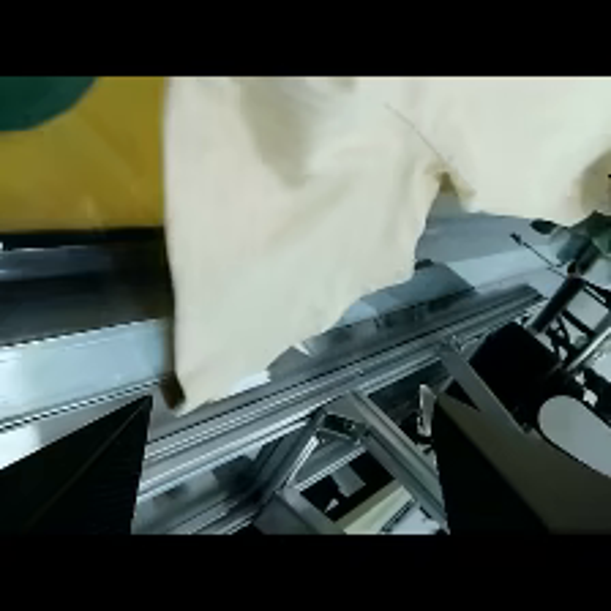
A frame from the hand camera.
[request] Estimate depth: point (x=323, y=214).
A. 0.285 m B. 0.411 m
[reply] A
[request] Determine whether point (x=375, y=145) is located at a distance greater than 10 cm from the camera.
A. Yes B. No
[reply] A
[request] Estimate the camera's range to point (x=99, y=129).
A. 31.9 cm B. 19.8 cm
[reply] B
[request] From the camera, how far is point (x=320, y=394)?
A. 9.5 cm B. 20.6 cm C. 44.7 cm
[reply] C
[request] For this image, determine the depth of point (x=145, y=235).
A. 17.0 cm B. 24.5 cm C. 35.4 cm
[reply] B
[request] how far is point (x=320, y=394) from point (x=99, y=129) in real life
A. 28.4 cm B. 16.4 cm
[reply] A
